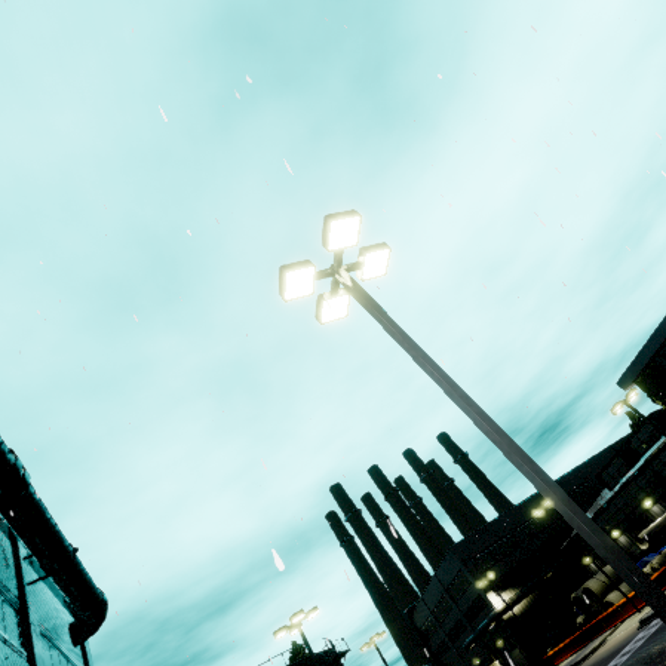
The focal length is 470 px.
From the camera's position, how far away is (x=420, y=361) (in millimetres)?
7808

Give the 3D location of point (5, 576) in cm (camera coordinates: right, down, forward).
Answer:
(-1034, 776, 1510)

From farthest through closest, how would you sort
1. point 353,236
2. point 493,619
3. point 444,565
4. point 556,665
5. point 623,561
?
point 444,565 → point 493,619 → point 556,665 → point 353,236 → point 623,561

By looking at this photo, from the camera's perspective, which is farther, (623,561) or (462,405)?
(462,405)

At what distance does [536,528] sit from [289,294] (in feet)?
199

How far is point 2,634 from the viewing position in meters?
13.1

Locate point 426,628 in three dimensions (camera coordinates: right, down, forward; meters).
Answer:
(13.87, 43.29, 66.53)

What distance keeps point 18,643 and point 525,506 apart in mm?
58476

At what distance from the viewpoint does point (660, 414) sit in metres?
42.0

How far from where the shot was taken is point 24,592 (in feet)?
51.5

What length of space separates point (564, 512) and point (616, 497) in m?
47.3

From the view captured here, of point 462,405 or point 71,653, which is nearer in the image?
point 462,405

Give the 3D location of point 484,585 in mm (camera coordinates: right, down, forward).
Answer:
(17228, 28536, 51321)

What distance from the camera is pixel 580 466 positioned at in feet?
213

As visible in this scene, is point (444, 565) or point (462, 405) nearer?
point (462, 405)

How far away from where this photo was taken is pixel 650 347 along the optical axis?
27743 mm

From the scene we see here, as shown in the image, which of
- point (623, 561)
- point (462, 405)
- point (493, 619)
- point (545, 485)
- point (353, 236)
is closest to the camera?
point (623, 561)

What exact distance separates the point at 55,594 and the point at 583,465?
6625 cm

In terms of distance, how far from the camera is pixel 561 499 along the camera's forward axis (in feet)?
19.5

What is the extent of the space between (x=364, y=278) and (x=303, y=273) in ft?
5.06

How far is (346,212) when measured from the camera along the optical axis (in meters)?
8.93

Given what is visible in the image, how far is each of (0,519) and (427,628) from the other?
6697 cm

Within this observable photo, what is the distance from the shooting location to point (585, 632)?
3991cm
